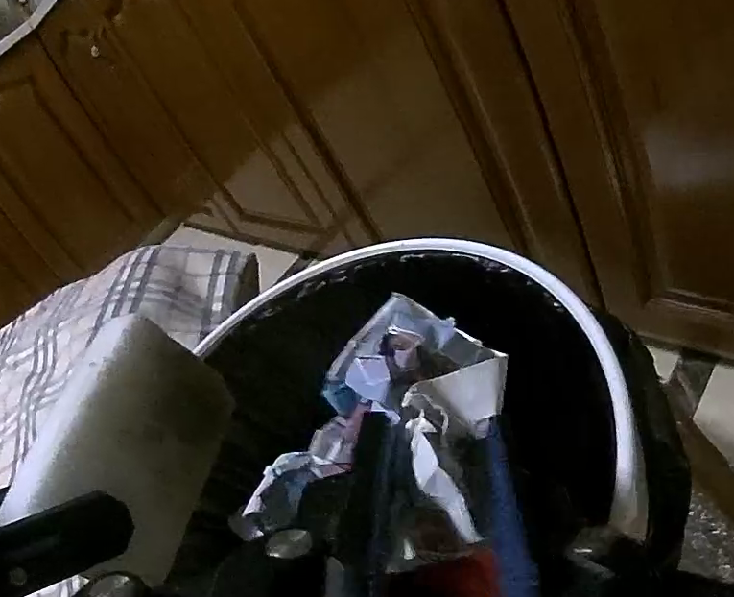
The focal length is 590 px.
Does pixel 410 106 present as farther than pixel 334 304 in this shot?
Yes

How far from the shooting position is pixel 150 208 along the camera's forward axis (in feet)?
5.343

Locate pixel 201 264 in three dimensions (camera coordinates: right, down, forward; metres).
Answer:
(-0.130, -0.026, 0.451)

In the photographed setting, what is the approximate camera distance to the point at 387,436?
0.107m

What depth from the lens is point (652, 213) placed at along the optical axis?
53.2 centimetres

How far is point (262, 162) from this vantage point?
1.007 m

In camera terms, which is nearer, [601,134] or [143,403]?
[143,403]

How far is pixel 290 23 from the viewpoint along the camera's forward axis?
2.160 feet

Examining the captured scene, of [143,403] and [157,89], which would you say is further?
[157,89]

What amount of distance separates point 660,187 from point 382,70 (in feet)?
1.063

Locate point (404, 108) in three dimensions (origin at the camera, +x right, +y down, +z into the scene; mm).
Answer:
(41, -216, 655)

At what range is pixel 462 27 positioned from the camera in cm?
50.6

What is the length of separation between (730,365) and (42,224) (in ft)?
5.166

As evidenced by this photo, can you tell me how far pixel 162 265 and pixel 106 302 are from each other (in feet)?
0.184

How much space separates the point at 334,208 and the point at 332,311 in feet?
2.318

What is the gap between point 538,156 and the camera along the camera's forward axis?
579 mm

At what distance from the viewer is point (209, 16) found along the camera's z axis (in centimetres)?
75.1

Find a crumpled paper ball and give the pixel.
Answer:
[407, 387]
